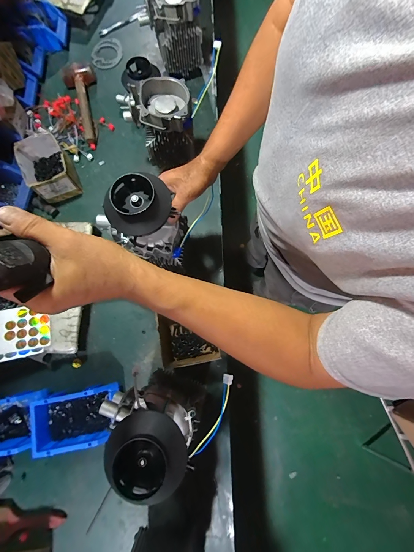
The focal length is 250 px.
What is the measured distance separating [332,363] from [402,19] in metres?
0.247

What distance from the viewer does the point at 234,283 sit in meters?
1.429

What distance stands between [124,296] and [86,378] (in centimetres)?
51.3

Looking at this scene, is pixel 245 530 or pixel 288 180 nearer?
pixel 288 180

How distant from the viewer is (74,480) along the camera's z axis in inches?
23.89

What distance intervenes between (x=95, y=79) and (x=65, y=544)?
1.291 meters

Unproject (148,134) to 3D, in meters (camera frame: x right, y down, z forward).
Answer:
(-0.151, -0.366, 0.660)

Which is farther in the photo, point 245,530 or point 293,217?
point 245,530

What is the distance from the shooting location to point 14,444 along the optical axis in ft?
1.883

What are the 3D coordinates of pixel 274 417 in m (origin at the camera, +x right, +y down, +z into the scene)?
(0.335, 0.705, 1.273)

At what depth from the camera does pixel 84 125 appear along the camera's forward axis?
2.559 feet

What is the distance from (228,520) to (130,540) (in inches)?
8.71

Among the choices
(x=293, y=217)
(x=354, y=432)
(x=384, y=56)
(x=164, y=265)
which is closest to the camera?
(x=384, y=56)

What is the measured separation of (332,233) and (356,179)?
0.180 ft

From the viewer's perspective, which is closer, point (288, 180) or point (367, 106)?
point (367, 106)

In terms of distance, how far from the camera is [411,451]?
1003 mm

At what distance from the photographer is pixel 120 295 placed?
25.6 cm

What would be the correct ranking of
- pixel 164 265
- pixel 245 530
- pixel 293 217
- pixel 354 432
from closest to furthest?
pixel 293 217
pixel 164 265
pixel 245 530
pixel 354 432

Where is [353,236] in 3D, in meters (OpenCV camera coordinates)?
(0.117, -0.031, 0.204)

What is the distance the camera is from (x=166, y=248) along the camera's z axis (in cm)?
48.2

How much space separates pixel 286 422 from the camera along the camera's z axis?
1286mm

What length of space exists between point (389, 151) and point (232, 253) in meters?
1.296

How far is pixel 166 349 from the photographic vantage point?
0.582 metres
